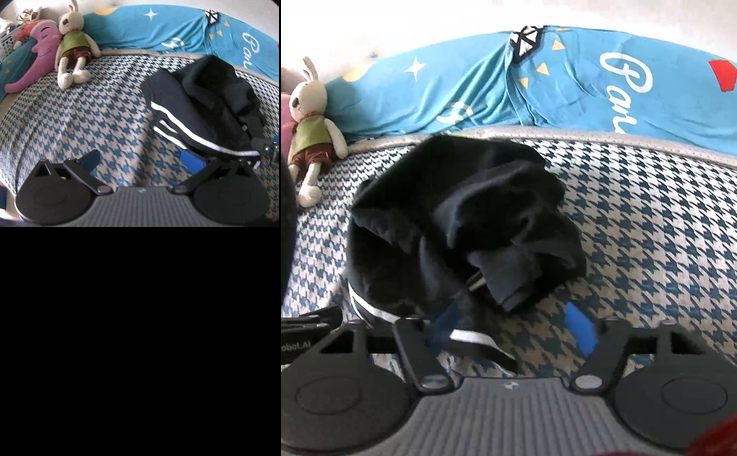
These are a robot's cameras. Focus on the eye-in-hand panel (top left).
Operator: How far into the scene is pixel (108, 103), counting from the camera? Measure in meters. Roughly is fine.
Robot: Close to 0.26 m.
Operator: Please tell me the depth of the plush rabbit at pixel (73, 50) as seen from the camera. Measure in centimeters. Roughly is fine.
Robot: Depth: 33 cm.
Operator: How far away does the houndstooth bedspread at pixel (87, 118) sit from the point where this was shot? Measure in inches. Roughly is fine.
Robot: Maybe 10 in.
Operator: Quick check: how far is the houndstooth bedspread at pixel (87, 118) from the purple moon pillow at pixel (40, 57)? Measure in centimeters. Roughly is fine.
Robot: Best guess: 37 cm.
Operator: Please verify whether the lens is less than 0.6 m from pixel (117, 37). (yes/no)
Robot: yes
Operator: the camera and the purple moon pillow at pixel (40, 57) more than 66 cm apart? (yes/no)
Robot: no
